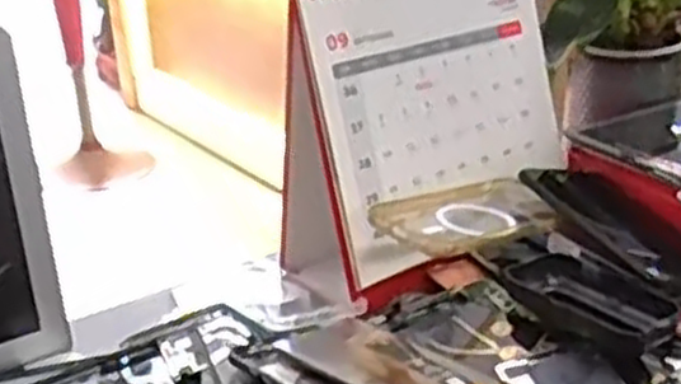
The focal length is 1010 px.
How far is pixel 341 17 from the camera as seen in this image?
2.183 ft

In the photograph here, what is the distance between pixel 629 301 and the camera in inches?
23.71

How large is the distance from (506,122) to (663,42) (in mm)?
187

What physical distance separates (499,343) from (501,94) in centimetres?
21.6

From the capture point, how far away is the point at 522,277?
2.104 feet

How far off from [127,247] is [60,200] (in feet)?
0.783

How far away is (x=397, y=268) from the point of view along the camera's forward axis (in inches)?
27.07

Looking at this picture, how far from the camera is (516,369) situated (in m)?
0.579

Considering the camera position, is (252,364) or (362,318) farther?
(362,318)

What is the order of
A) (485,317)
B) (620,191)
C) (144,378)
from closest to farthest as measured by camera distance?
1. (144,378)
2. (485,317)
3. (620,191)

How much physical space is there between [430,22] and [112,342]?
316 millimetres

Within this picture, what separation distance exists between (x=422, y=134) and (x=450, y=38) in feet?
0.234

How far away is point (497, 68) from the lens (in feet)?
2.440

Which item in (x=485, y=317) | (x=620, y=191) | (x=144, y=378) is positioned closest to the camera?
(x=144, y=378)

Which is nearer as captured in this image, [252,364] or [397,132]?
[252,364]

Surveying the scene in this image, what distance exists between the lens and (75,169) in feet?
9.434

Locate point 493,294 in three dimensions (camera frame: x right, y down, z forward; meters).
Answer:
(0.102, 0.068, 0.662)

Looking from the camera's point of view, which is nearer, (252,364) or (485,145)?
(252,364)

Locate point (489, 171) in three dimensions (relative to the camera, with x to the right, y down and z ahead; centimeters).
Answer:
(11.0, -1.5, 73.8)

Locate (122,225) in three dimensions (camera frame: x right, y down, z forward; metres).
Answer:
(-0.624, 0.098, 2.924)

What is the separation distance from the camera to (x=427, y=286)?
707mm

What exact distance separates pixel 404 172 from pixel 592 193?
5.66 inches

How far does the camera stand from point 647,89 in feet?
2.752
